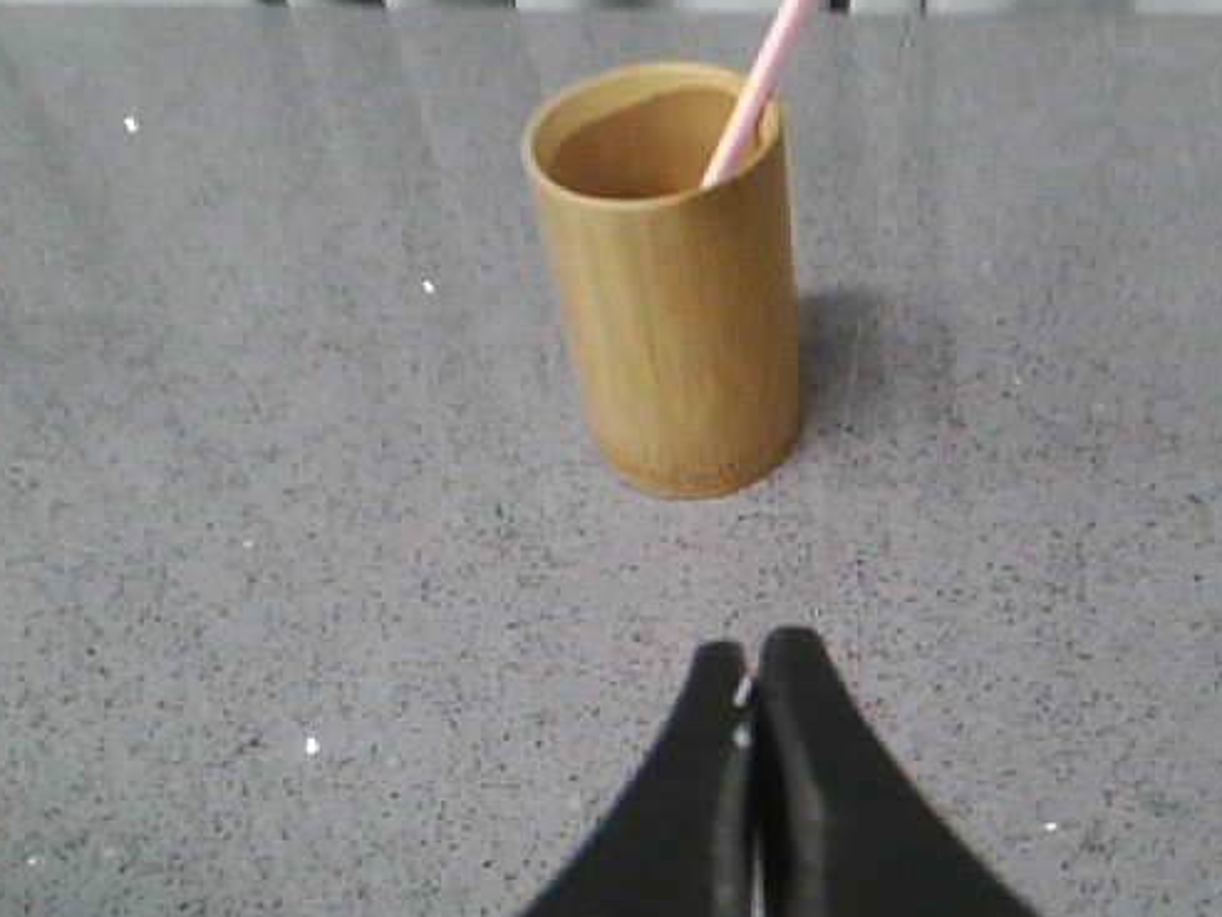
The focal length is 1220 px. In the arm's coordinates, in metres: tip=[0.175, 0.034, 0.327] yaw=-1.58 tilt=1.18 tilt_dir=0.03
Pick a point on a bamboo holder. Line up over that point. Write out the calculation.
Bamboo holder: pixel (672, 268)
Spot straight below the gripper: below the picture
Error right in the picture ≈ -0.039 m
Error up in the picture ≈ 0.220 m
Picture right, in the arm's axes = (cos(yaw), sin(yaw)) = (cos(-1.58), sin(-1.58)) = (-0.009, -1.000)
Picture up, in the arm's axes = (-sin(yaw), cos(yaw)) = (1.000, -0.009)
Move = error right × picture right + error up × picture up = -0.039 × (-0.009, -1.000) + 0.220 × (1.000, -0.009) = (0.220, 0.037) m
New position = tip + move = (0.175, 0.034) + (0.220, 0.037) = (0.395, 0.071) m
Length of the move = √(0.220² + 0.037²) = 0.223 m
Lined up before moving (within 0.02 m)? 0.223 ≥ 0.02, so no
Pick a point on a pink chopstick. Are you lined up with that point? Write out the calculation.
Pink chopstick: pixel (772, 50)
Spot straight below the gripper: below the picture
Error right in the picture ≈ -0.005 m
Error up in the picture ≈ 0.277 m
Picture right, in the arm's axes = (cos(yaw), sin(yaw)) = (cos(-1.58), sin(-1.58)) = (-0.009, -1.000)
Picture up, in the arm's axes = (-sin(yaw), cos(yaw)) = (1.000, -0.009)
Move = error right × picture right + error up × picture up = -0.005 × (-0.009, -1.000) + 0.277 × (1.000, -0.009) = (0.277, 0.003) m
New position = tip + move = (0.175, 0.034) + (0.277, 0.003) = (0.452, 0.037) m
Length of the move = √(0.277² + 0.003²) = 0.277 m
Lined up (within 0.02 m)? 0.277 ≥ 0.02, so no
